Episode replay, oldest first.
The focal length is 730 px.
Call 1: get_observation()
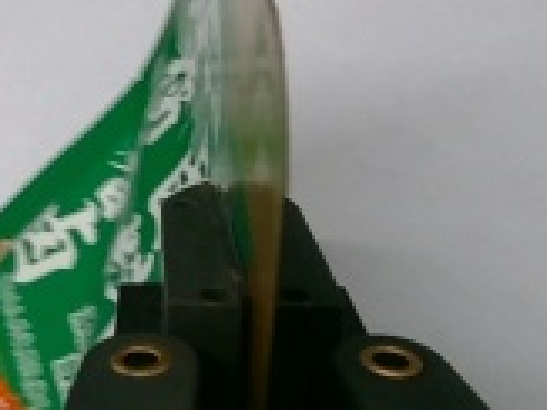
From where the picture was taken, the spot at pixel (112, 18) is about 34 cm away.
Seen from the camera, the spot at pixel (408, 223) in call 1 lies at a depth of 21 cm.
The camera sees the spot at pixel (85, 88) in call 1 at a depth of 30 cm.
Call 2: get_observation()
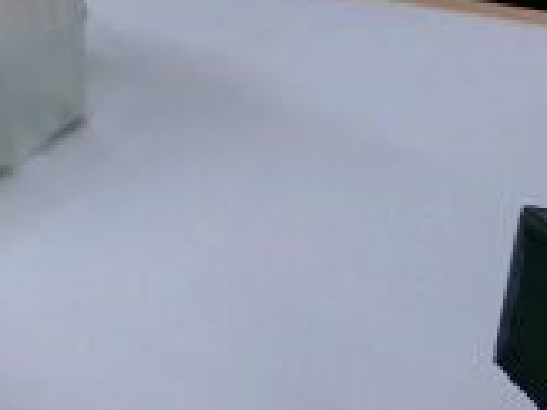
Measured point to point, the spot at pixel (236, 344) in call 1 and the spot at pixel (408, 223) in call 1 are 14 cm apart.
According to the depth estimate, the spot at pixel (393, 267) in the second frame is 26 cm from the camera.
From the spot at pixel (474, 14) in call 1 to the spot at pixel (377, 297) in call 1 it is 13 cm.
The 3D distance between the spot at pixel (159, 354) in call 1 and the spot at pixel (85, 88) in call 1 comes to 25 cm.
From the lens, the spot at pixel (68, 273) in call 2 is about 25 cm away.
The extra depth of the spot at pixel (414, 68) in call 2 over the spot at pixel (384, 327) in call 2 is 15 cm.
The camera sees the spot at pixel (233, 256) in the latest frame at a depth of 26 cm.
